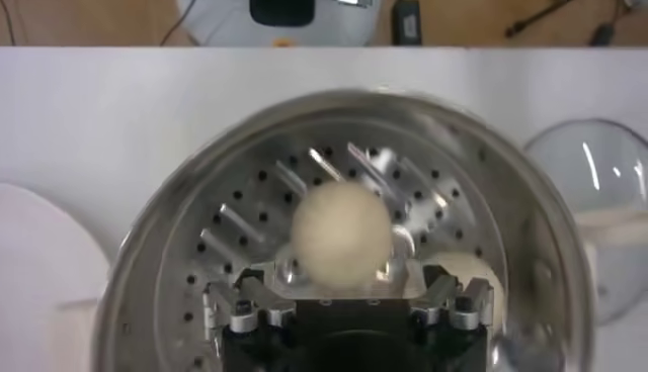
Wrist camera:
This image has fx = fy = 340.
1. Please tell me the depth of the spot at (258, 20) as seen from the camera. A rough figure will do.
It's 85 centimeters away.
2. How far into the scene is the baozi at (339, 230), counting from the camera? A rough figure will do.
Approximately 20 centimeters.
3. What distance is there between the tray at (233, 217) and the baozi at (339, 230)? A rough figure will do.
Approximately 8 centimeters.
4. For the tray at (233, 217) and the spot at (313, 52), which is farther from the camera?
My answer is the spot at (313, 52).
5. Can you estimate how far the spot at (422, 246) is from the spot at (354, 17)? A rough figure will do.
~80 centimeters
